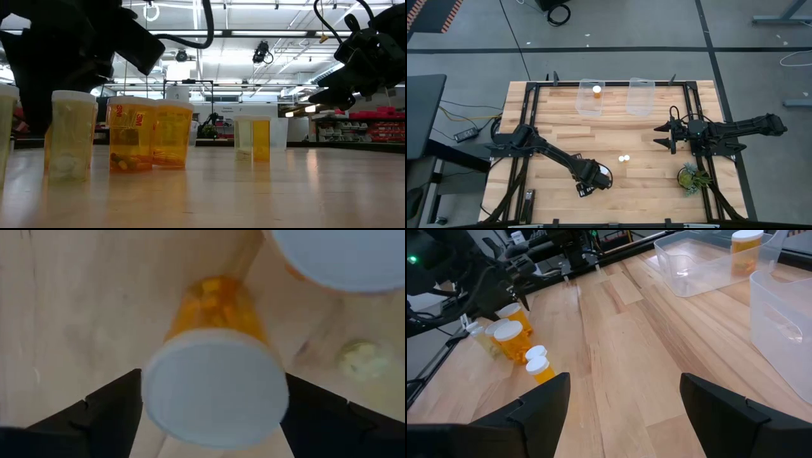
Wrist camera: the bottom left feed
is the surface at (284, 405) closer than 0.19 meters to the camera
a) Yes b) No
a
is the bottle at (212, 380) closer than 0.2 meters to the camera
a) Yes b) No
a
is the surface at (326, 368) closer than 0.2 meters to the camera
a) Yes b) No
a
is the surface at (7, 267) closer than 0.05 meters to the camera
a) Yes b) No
b
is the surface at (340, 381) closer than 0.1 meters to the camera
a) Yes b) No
b
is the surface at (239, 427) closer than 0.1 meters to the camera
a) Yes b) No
a
